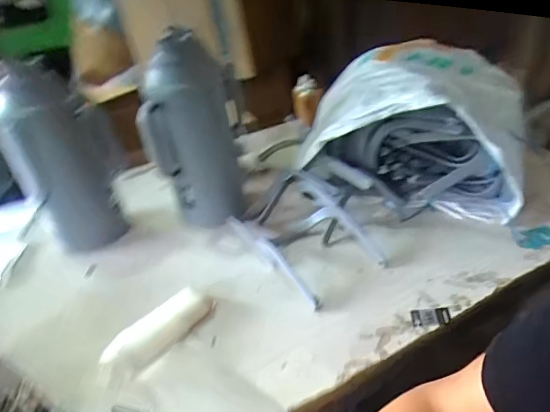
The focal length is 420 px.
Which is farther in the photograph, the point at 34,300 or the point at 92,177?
the point at 92,177

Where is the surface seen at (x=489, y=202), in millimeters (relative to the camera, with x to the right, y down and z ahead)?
(417, -7, 778)

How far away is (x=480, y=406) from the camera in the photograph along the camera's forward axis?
0.321m

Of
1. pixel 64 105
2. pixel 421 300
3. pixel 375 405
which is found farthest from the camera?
pixel 64 105

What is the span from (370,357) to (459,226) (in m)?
0.343

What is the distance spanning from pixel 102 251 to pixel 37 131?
255mm

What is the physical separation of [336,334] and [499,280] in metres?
0.265

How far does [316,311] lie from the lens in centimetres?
61.9

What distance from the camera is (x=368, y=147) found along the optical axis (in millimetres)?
846

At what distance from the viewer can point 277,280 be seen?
0.670m

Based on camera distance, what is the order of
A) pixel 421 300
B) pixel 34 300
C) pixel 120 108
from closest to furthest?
pixel 421 300 → pixel 34 300 → pixel 120 108

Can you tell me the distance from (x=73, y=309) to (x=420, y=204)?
0.675 meters

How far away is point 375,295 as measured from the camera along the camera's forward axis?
62.7 cm

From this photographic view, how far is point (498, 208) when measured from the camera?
2.487 ft

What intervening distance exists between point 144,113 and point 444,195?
0.582 meters

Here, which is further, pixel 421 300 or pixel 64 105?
pixel 64 105

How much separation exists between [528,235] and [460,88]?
1.009 ft

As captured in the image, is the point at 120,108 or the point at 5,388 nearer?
the point at 5,388

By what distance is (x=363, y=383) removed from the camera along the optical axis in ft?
1.699

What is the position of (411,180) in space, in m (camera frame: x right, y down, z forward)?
(0.264, -0.050, 0.783)

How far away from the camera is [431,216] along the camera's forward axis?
2.576ft

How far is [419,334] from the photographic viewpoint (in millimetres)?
550

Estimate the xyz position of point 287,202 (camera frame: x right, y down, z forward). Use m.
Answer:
(0.028, -0.007, 0.901)
